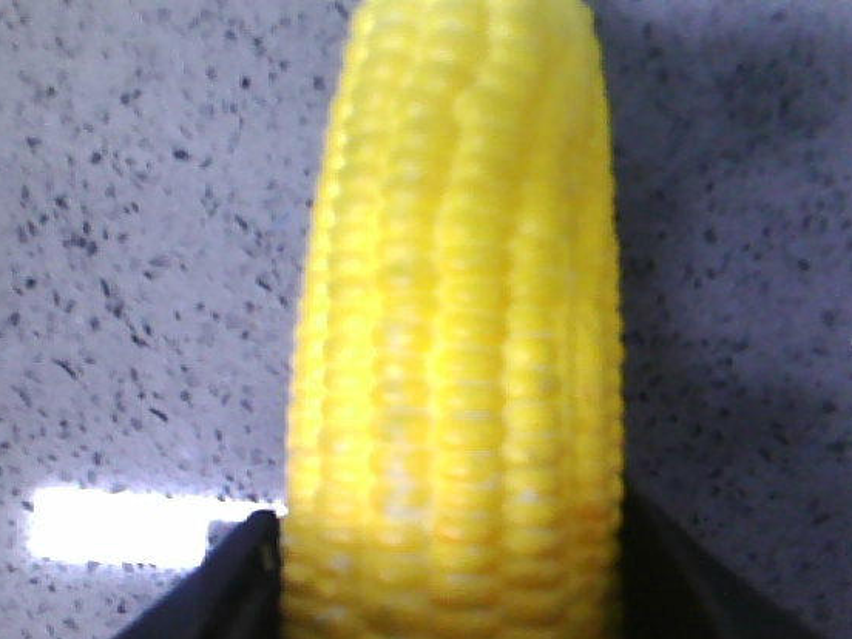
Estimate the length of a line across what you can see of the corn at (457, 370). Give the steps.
Actual span ≈ 4.3 cm
Edges: (295, 370), (619, 370)
Span in pixels = 619 − 295 = 324 px
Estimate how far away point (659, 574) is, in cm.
8.7
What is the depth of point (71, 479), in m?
0.139
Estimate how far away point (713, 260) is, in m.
0.134
